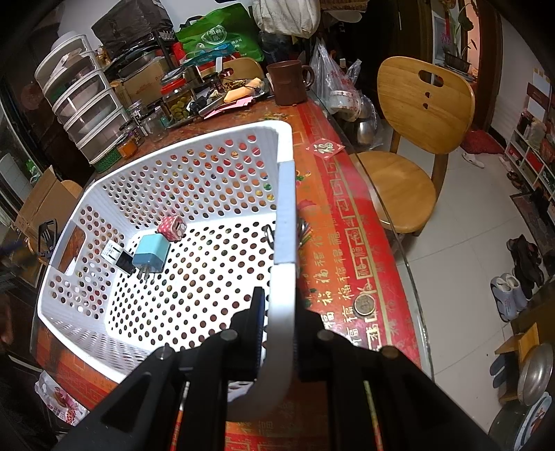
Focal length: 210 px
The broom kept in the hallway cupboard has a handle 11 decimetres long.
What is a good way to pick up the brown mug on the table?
Grip its handle and keep it upright.
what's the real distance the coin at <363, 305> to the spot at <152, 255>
Straight line: 0.253 m.
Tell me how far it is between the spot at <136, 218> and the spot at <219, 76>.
Around 0.648 m.
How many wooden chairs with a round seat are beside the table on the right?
There is one wooden chair.
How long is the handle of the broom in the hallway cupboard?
11 decimetres
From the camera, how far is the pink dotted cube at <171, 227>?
Close to 0.257 m.
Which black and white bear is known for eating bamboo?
The giant panda
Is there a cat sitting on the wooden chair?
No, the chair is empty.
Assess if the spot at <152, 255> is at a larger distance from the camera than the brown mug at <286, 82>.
no
